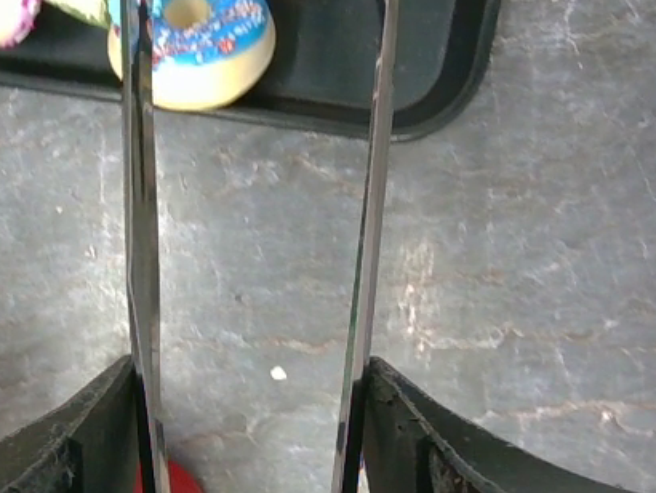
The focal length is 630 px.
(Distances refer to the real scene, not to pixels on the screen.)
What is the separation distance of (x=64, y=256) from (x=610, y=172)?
0.856 feet

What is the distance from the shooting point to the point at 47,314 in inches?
12.10

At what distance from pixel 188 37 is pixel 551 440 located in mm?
248

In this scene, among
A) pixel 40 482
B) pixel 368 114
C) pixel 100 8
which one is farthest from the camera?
pixel 368 114

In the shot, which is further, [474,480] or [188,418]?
[188,418]

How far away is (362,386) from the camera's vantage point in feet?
0.460

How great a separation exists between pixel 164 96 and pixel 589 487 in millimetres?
221

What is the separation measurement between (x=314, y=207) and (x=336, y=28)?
0.081 metres

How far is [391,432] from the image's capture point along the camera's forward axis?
114 millimetres

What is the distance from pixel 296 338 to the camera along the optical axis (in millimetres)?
307

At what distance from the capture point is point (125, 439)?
0.121m

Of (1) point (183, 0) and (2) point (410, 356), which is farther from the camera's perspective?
(2) point (410, 356)

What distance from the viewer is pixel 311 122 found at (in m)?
0.272

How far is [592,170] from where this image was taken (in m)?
0.299

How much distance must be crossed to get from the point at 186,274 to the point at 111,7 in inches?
4.86

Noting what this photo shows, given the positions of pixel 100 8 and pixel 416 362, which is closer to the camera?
pixel 100 8

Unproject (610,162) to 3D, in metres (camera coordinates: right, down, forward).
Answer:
(0.125, -0.037, 0.298)

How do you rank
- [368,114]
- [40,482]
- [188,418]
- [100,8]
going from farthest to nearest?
[188,418] > [368,114] > [100,8] > [40,482]

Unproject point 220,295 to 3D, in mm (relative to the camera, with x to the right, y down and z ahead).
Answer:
(-54, 24, 306)

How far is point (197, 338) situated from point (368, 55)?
15.6 cm

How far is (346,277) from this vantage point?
30.4 cm

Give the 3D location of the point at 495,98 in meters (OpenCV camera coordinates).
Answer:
(0.074, -0.066, 0.296)

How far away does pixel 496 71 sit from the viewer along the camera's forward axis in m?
0.295
